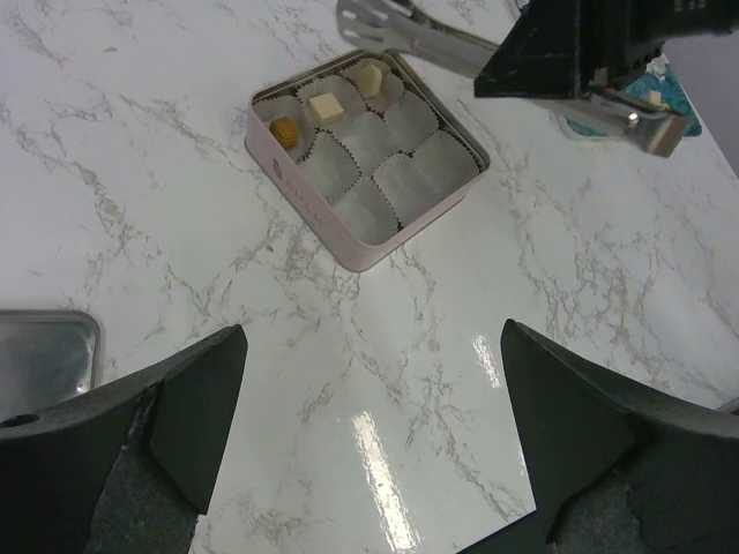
Question: Does the square pink tin at (303, 199) appear closer to the camera than point (714, 152) in this picture? (yes/no)
Answer: yes

Question: Can you see whether the round caramel-brown chocolate at (284, 133) or point (530, 149) is farther from the camera?
Answer: point (530, 149)

Question: Measure how far point (664, 218) and the square pink tin at (303, 199) are from each other. In inches, please. Roughly is fine.
Answer: 19 inches

Question: Using depth, how far is point (530, 149) from the round caramel-brown chocolate at (284, 133)? In inches, please. Roughly is fine.
Answer: 12 inches

Question: Find out if point (664, 218) is farther than 10 inches from the camera
(yes/no)
Answer: yes

Question: What's the camera depth reading for point (135, 358)? In inches, please. Roughly is fine.
Answer: 14 inches

Question: If I'm looking through this camera, how far away is point (393, 24)? In inches, please. Roughly is fine.
Answer: 13 inches

